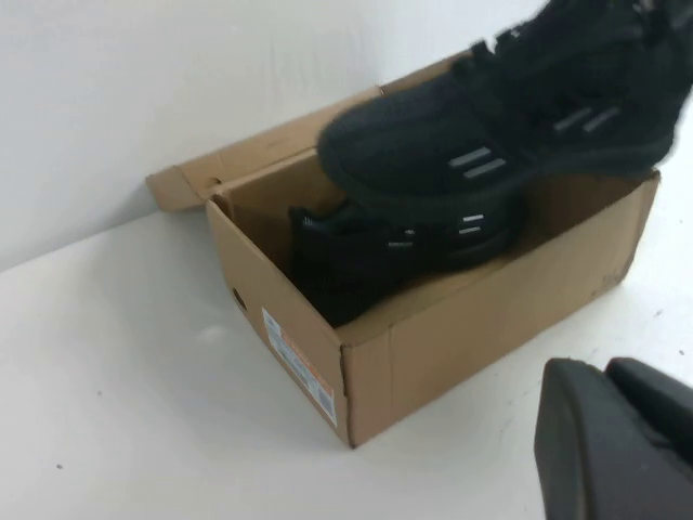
**Question:** Give the depth of the spot at (40, 429) relative to the camera.
**Answer:** I'd estimate 55.3 centimeters.

**Question:** Which has the lower depth value, the spot at (573, 314) or the spot at (136, 250)?
**Answer:** The spot at (573, 314) is closer.

**Question:** The spot at (313, 22) vs the spot at (219, 245): is the first one nearer the camera? (yes/no)
**Answer:** No.

**Question:** Find the depth of the spot at (562, 242).
**Answer:** Around 50.0 centimeters.

**Question:** How far away from the viewer does the spot at (39, 417) sit?
**Answer:** 56.2 centimeters.

